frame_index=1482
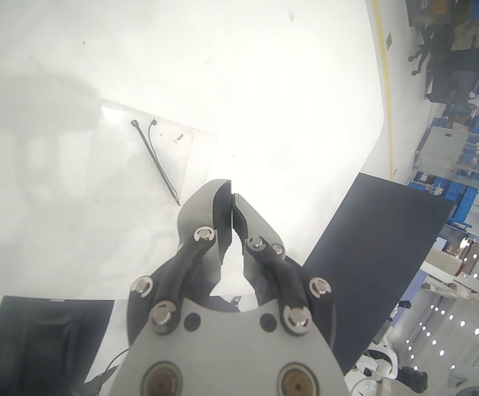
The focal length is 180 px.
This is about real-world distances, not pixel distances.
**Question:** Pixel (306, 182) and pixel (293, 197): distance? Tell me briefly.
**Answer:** roughly 4.4 cm

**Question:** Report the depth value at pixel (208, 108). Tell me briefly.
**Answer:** I'd estimate 19.4 cm.

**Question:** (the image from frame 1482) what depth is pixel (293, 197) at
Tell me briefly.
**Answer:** That's 36.6 cm.

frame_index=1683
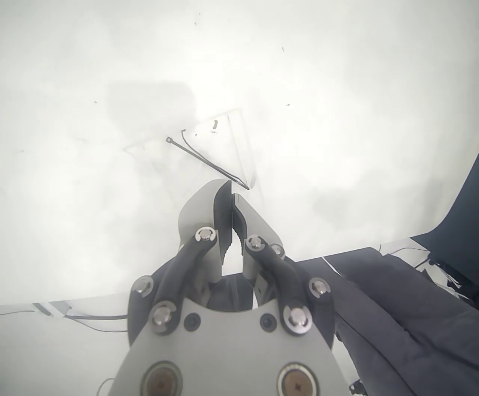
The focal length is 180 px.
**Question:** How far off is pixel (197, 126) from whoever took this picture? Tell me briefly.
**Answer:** 16.7 cm from the camera.

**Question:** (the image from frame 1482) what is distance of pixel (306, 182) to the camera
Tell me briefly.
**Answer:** Around 37.3 cm.

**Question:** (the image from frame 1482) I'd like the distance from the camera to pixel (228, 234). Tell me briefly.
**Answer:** 12.2 cm from the camera.

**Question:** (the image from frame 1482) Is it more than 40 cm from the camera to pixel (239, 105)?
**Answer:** nope

